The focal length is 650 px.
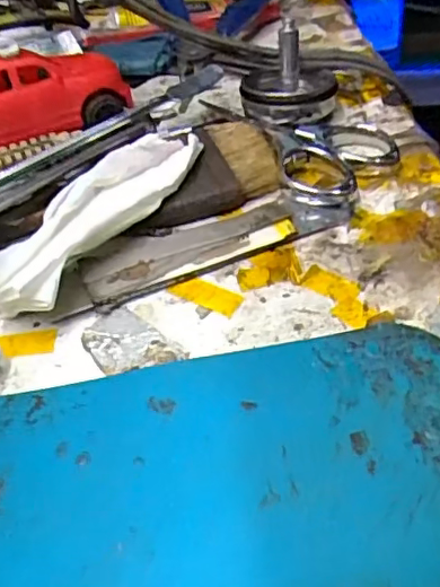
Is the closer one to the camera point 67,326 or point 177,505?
point 177,505

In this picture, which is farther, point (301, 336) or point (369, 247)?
point (369, 247)

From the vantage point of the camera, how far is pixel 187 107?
0.300 m

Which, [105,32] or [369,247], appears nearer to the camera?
[369,247]

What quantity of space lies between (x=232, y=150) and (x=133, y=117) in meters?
0.048

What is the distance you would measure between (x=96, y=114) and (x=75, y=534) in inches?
7.16

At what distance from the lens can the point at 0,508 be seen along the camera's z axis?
0.535 ft

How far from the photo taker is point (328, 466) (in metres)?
0.159

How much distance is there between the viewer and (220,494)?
0.157 meters

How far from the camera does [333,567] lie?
0.141m

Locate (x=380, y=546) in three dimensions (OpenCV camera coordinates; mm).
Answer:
(36, 57, 143)

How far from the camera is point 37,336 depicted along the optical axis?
209 mm

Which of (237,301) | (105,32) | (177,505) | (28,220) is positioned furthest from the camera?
(105,32)

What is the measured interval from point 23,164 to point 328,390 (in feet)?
0.503

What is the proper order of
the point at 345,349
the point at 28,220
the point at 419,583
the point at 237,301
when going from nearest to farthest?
the point at 419,583 < the point at 345,349 < the point at 237,301 < the point at 28,220

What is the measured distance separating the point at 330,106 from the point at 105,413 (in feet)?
0.536

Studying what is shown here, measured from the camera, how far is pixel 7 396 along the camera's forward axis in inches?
7.45

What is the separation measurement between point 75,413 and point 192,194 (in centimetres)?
9.4

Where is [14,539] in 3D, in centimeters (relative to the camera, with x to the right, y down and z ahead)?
(-4.9, 5.9, 15.6)

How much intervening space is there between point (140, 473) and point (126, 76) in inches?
8.97

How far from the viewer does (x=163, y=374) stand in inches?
7.33

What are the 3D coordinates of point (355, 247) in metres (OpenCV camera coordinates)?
(0.045, -0.015, 0.216)

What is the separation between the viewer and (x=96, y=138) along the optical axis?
264 millimetres
